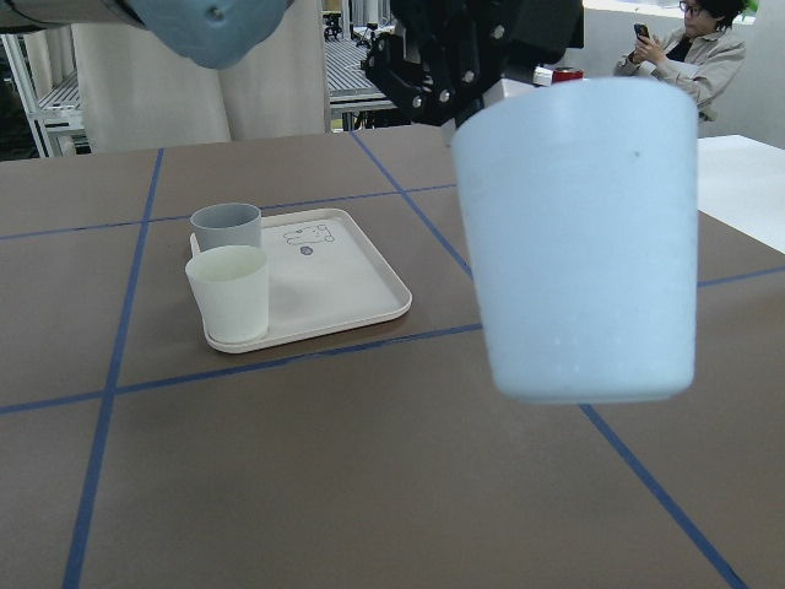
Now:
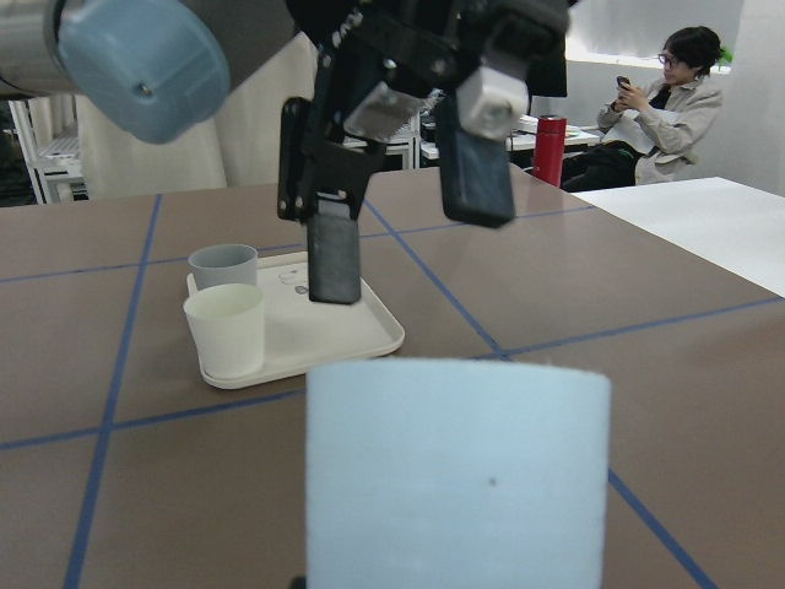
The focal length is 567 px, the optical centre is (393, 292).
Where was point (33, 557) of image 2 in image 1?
[38, 523]
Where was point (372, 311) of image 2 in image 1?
[378, 273]
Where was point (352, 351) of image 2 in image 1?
[358, 315]
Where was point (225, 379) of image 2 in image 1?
[229, 343]
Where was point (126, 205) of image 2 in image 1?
[128, 160]
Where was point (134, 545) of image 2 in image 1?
[138, 512]
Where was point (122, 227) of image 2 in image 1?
[123, 183]
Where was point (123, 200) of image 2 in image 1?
[124, 155]
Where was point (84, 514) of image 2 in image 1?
[88, 480]
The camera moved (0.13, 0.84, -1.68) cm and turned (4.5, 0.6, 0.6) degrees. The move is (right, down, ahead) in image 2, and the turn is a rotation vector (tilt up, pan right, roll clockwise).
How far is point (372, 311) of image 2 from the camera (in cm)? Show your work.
In image 1: (378, 273)
Lens distortion: small
With the camera's turn undone = (378, 273) rotated by (-4.5, -0.6, -0.6) degrees = (372, 318)
Disparity in y = 318 − 311 = 7 px, too small to triangulate
Estimated depth ≈ 70.9 cm
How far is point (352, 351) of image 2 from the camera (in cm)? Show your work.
In image 1: (358, 315)
Lens distortion: small
With the camera's turn undone = (358, 315) rotated by (-4.5, -0.6, -0.6) degrees = (352, 360)
Disparity in y = 360 − 351 = 9 px, too small to triangulate
Estimated depth ≈ 62.6 cm
